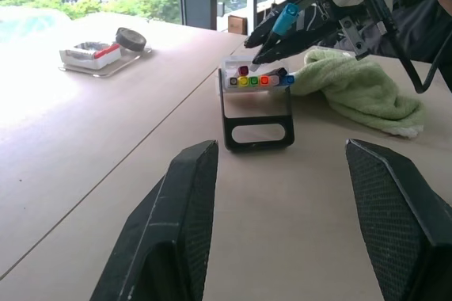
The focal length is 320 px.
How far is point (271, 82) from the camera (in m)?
0.310
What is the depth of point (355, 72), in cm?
38.8
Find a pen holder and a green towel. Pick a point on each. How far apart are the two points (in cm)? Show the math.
Pen holder: at (256, 104), depth ≈ 41.1 cm
Green towel: at (356, 89), depth ≈ 39.6 cm
Difference across the image ≈ 12.7 cm
Depth difference = 41.1 − 39.6 = 1.5 cm
Distance = √(difference across the image² + depth difference²) = √(12.7² + 1.5²) = 12.8 cm
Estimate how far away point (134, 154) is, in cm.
32.1
